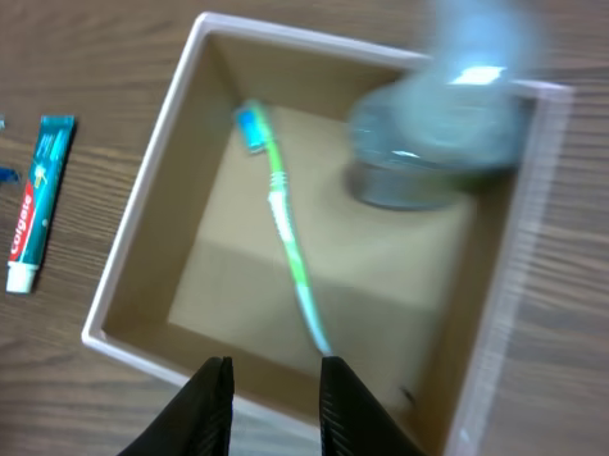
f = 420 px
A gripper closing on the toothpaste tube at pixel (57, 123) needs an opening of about 0.024 m.
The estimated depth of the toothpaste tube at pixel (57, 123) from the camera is 0.343 m.
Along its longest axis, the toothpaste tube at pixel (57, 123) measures 0.144 m.
